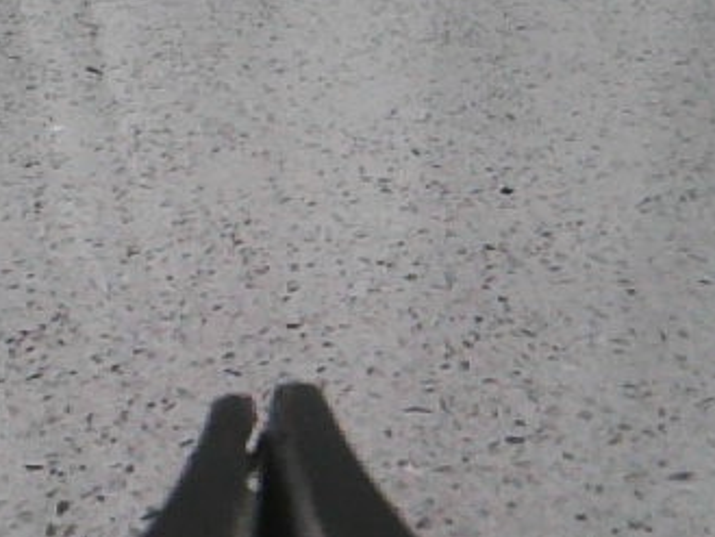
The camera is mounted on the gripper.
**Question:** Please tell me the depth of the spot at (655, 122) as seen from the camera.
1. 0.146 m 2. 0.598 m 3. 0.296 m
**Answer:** 3. 0.296 m

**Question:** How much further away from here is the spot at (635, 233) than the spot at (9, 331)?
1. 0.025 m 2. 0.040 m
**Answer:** 2. 0.040 m

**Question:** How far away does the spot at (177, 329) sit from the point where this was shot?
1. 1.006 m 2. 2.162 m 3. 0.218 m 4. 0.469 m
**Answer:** 3. 0.218 m

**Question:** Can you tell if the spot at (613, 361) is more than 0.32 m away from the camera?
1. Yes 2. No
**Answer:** 2. No

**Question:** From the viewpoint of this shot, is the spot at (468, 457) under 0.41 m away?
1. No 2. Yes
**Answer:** 2. Yes

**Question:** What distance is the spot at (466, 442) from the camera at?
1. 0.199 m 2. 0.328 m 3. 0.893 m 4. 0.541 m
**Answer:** 1. 0.199 m

